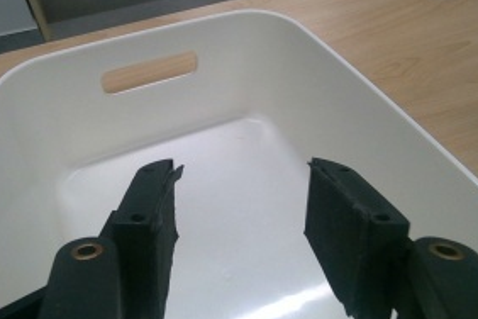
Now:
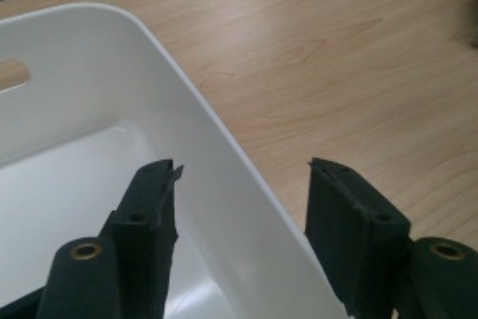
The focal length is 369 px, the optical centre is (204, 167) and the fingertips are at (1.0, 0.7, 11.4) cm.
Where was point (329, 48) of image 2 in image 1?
[424, 64]
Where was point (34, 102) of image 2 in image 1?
[192, 90]
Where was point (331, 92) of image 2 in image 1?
[431, 99]
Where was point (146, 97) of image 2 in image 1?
[285, 90]
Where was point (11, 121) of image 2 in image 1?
[172, 104]
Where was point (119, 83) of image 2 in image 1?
[259, 80]
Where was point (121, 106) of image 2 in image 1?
[255, 101]
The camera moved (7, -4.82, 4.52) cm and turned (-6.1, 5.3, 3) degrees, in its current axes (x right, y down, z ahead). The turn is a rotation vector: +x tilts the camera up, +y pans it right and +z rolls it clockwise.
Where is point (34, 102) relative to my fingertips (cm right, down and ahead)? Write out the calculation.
Match in image 1: (192, 90)
Lens distortion: small
With the camera's turn undone = (192, 90) rotated by (6.1, -5.3, -3) degrees = (152, 49)
Shift in x = 152 − 34 = 118 px
Pixels from centre = 152 − 204 = -52 px
Depth = (focal length × move right − pixels from centre × move ahead) / shift = (369 × 7 − (-52) × 4.52) / 118 = (2583 − (-235.04)) / 118 = 2818.04 / 118 = 23.9 cm
Right of the camera = (x − centre x) × depth / focal length = (34 − 204) × 23.9 / 369 = -11.0 cm
Down from the camera = (y − centre y) × depth / focal length = (102 − 167) × 23.9 / 369 = -4.2 cm
From the fingertips = (right, down, depth) − fingertips = (-11.0, -4.2, 23.9) − (1.0, 0.7, 11.4) = (-12.0, -4.9, 12.5) cm
If I closed now, would that point be between the fingertips? no
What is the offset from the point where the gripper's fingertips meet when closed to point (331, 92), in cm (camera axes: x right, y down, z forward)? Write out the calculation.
Match in image 1: (431, 99)
Lens distortion: small
With the camera's turn undone = (431, 99) rotated by (6.1, -5.3, -3) degrees = (387, 51)
Shift in x = 387 − 331 = 56 px
Pixels from centre = 387 − 204 = 183 px
Depth = (focal length × move right − pixels from centre × move ahead) / shift = (369 × 7 − 183 × 4.52) / 56 = (2583 − 827.16) / 56 = 1755.84 / 56 = 31.4 cm
Right of the camera = (x − centre x) × depth / focal length = (331 − 204) × 31.4 / 369 = 10.8 cm
Down from the camera = (y − centre y) × depth / focal length = (92 − 167) × 31.4 / 369 = -6.4 cm
From the fingertips = (right, down, depth) − fingertips = (10.8, -6.4, 31.4) − (1.0, 0.7, 11.4) = (9.8, -7.1, 20.0) cm
If I closed now, would that point be between the fingertips? no
